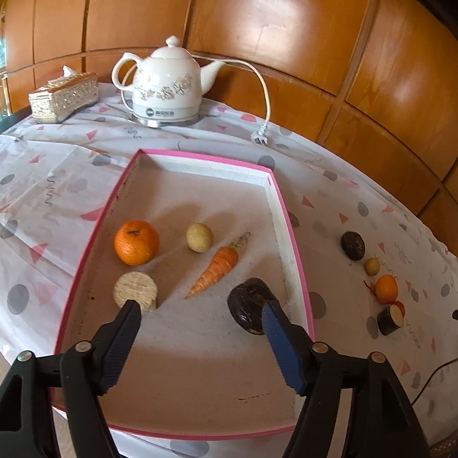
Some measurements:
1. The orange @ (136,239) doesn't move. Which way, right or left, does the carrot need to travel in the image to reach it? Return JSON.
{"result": "left"}
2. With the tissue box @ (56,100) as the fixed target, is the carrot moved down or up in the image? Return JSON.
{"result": "up"}
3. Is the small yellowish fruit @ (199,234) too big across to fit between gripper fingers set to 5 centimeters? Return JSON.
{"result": false}
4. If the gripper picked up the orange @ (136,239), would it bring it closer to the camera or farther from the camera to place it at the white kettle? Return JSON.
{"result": "farther"}
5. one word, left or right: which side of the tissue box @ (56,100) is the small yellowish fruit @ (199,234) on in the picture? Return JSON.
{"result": "right"}
